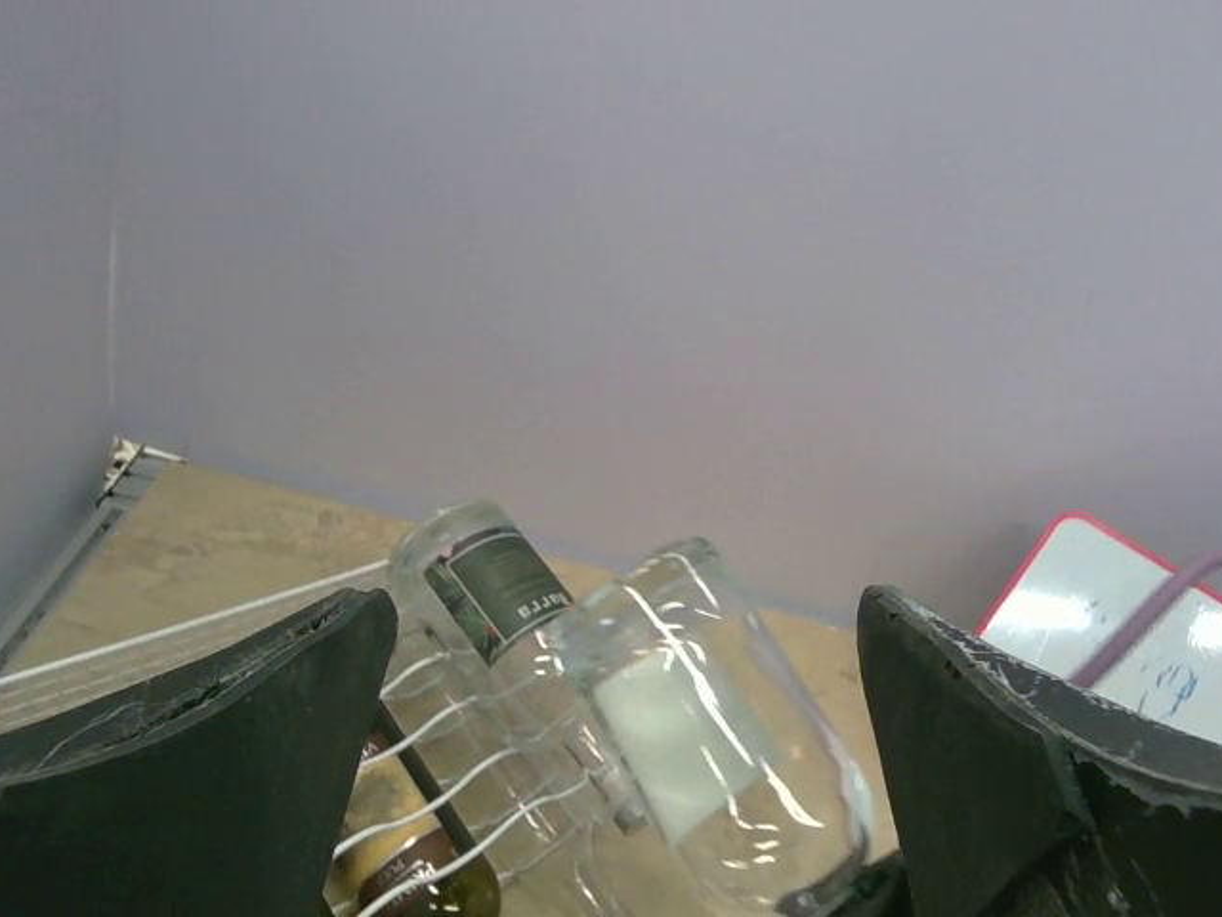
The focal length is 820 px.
Question: What's the distance from my viewpoint to the dark label at pixel 501,593? (Unit: centimetres) Spell it out.
Answer: fifty-one centimetres

Question: Tell me the width of the dark label at pixel 501,593 in the real world. (Unit: centimetres) Spell it out.
Answer: seven centimetres

